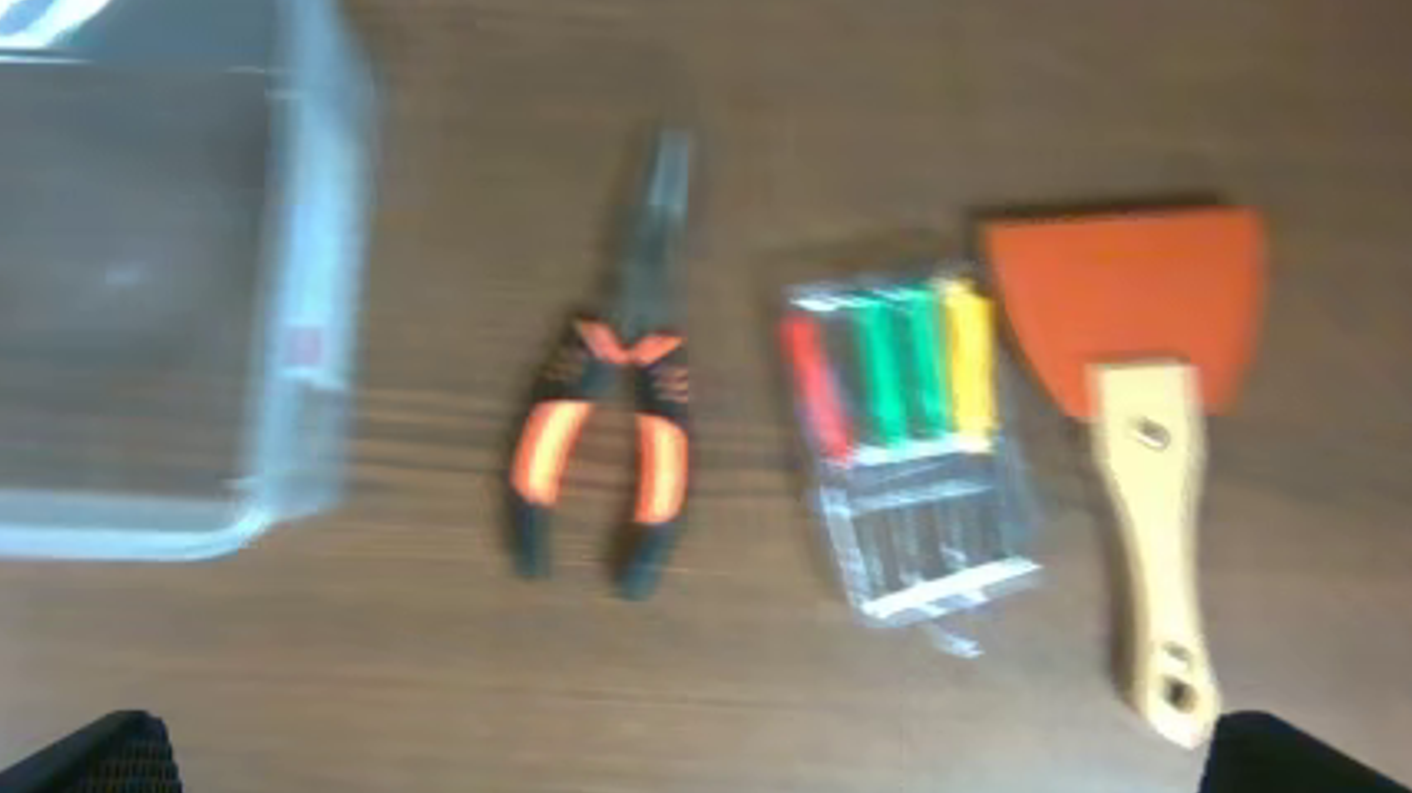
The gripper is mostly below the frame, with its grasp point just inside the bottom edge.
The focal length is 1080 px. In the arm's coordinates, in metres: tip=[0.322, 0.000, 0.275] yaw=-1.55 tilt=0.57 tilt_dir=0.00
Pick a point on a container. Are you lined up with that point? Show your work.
Container: at (1, 94)
Going straight down, the gripper lands at: (668, 583)
Gap right in the picture ≈ -0.251 m
Gap up in the picture ≈ 0.178 m
Picture right, in the arm's axes = (cos(yaw), sin(yaw)) = (cos(-1.55), sin(-1.55)) = (0.021, -1.000)
Picture up, in the arm's axes = (-sin(yaw), cos(yaw)) = (1.000, 0.021)
Move = gap right × picture right + gap up × picture up = -0.251 × (0.021, -1.000) + 0.178 × (1.000, 0.021) = (0.173, 0.255) m
New position = tip + move = (0.322, 0.000) + (0.173, 0.255) = (0.495, 0.255) m
Length of the move = √(0.173² + 0.255²) = 0.308 m
Lined up (within 0.02 m)? 0.308 ≥ 0.02, so no
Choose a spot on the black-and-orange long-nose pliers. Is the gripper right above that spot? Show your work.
Black-and-orange long-nose pliers: at (616, 341)
Going straight down, the gripper lands at: (668, 583)
Gap right in the picture ≈ -0.019 m
Gap up in the picture ≈ 0.085 m
Picture right, in the arm's axes = (cos(yaw), sin(yaw)) = (cos(-1.55), sin(-1.55)) = (0.021, -1.000)
Picture up, in the arm's axes = (-sin(yaw), cos(yaw)) = (1.000, 0.021)
Move = gap right × picture right + gap up × picture up = -0.019 × (0.021, -1.000) + 0.085 × (1.000, 0.021) = (0.085, 0.021) m
New position = tip + move = (0.322, 0.000) + (0.085, 0.021) = (0.407, 0.021) m
Length of the move = √(0.085² + 0.021²) = 0.088 m
Lined up (within 0.02 m)? 0.088 ≥ 0.02, so no
